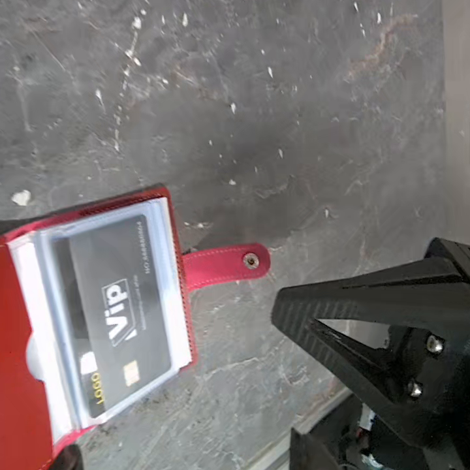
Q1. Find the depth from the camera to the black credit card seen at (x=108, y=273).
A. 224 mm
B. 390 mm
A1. A

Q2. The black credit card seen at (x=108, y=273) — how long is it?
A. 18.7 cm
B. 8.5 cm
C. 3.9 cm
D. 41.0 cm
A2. B

